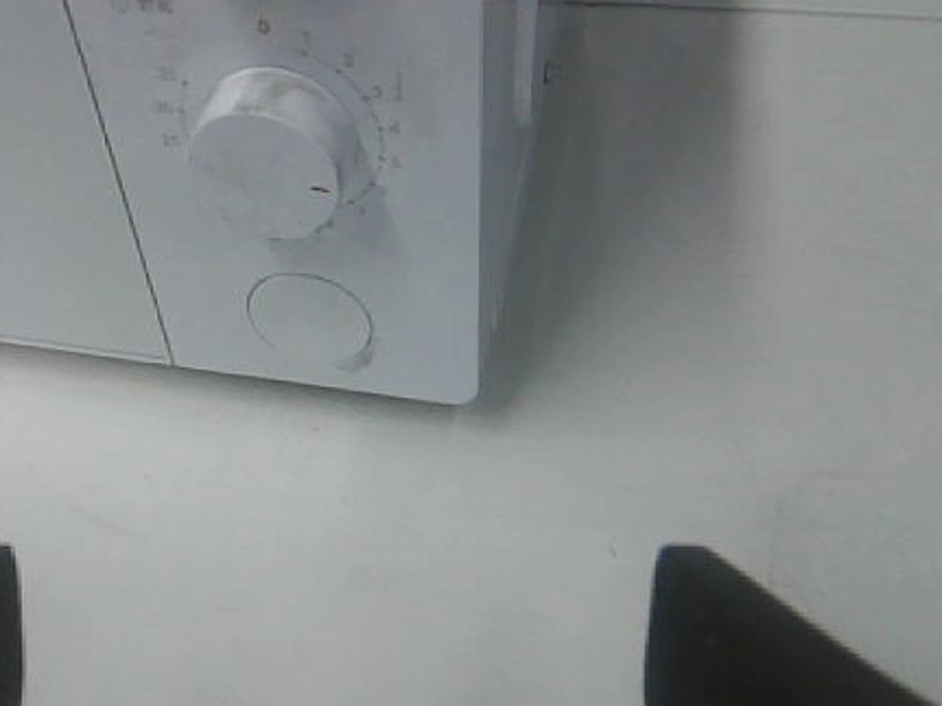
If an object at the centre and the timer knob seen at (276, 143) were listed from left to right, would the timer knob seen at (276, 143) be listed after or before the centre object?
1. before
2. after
1
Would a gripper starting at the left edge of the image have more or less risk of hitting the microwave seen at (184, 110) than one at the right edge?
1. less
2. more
2
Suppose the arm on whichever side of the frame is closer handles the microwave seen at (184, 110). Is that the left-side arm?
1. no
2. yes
2
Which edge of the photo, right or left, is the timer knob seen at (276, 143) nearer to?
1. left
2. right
1
